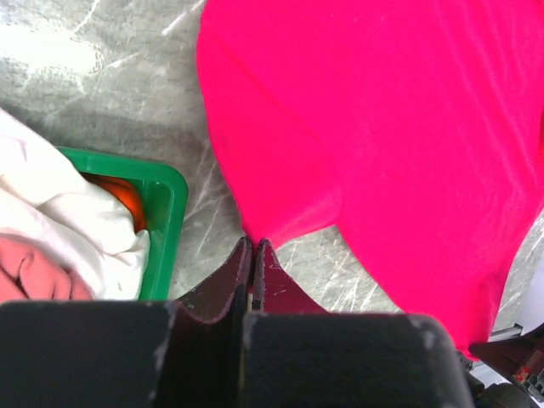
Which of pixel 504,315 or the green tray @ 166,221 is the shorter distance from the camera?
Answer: The green tray @ 166,221
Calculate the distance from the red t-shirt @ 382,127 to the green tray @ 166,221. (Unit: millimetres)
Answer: Around 260 millimetres
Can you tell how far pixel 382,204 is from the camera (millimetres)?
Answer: Around 400 millimetres
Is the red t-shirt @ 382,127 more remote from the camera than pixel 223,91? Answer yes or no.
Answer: Yes
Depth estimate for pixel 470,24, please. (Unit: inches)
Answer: Around 15.0 inches
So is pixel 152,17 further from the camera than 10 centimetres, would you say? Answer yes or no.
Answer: Yes
